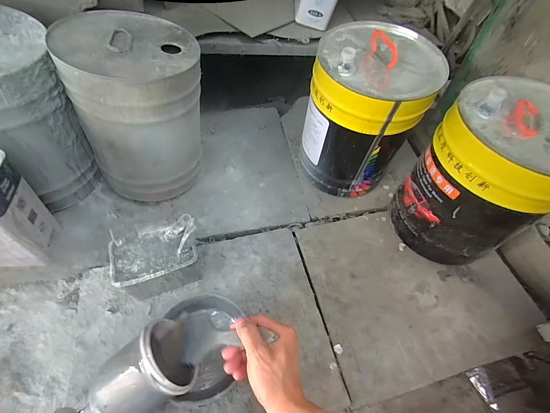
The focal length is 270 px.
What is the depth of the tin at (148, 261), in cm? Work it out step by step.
Edges: (109, 270), (197, 251)
Real size ~ 18.7 cm
Size in pixels = sqrt((197 - 109)**2 + (270 - 251)**2) = 90 px
Depth = focal length * real size / size in pixels = 270 * 18.7 / 90 = 56.1 cm
